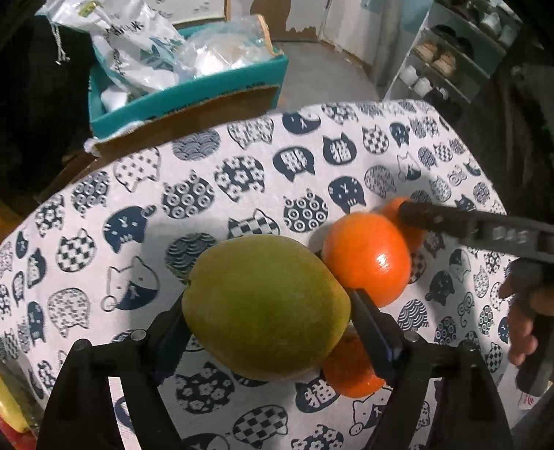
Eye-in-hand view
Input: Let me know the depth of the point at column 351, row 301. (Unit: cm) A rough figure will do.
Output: 11 centimetres
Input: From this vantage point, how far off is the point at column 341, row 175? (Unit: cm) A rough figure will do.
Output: 21 centimetres
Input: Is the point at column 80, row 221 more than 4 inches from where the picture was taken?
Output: Yes
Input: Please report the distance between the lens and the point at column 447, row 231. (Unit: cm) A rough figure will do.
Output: 11 centimetres
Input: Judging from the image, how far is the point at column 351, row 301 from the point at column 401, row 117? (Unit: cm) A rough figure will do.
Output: 27 centimetres
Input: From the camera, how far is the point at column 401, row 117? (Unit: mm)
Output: 245 millimetres
